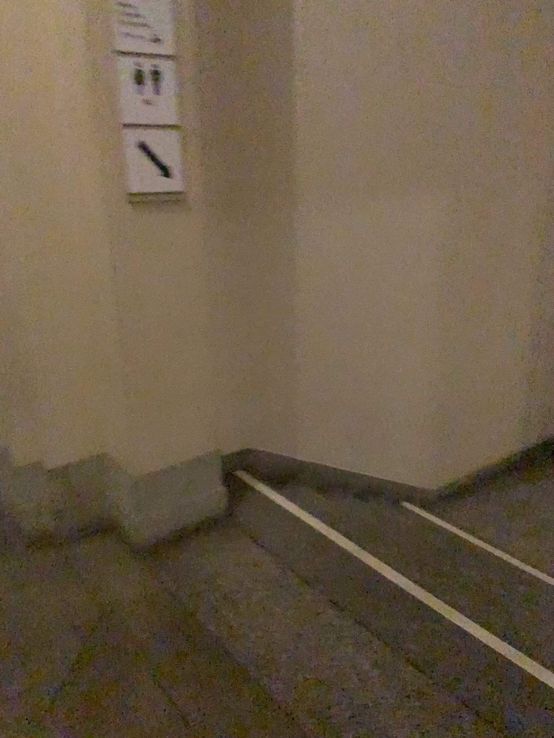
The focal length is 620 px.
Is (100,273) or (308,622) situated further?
(100,273)

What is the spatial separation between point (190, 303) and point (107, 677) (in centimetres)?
130

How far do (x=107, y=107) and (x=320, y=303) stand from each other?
1.57 m

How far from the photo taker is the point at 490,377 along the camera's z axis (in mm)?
4418

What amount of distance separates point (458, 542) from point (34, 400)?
226cm

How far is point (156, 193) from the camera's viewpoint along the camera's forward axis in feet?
7.13

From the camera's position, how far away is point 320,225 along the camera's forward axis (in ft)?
10.3

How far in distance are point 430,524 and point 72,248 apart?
239cm

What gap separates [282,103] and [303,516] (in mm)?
1864

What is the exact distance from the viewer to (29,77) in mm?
2107

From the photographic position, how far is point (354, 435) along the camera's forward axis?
3.68m

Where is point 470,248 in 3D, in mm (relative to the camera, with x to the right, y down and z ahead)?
(1217, -754, 3920)

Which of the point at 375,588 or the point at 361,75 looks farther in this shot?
the point at 361,75

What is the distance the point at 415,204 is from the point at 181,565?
2337 millimetres

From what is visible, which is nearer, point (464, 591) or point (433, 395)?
point (464, 591)

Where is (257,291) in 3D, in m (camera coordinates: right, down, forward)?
(-0.10, -0.37, 3.01)

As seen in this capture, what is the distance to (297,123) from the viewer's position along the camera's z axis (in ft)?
9.55

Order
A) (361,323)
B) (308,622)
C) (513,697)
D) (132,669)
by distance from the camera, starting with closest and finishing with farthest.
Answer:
1. (513,697)
2. (132,669)
3. (308,622)
4. (361,323)

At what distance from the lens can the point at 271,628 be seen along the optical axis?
2.06m

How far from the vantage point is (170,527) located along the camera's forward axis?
8.38ft

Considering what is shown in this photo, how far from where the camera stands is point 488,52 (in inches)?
141

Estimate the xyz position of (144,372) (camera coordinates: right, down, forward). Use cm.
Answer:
(-50, 2, 232)

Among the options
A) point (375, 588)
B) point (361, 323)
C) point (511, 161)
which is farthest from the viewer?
point (511, 161)
